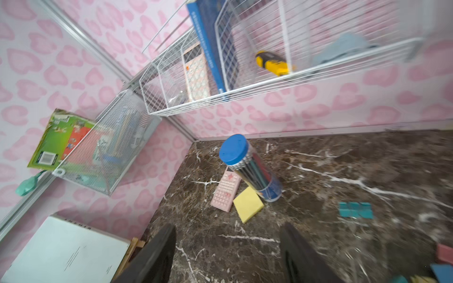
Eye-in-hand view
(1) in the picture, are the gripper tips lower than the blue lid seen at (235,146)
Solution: yes
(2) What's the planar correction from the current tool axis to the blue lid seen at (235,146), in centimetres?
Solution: 1.9 to the right, 6.8 down
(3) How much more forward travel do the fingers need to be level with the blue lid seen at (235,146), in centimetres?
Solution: 22.9
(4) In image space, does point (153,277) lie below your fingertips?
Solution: yes
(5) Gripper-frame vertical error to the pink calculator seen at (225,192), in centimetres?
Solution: 28.7 down
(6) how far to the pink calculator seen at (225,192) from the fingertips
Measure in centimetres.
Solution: 44.6
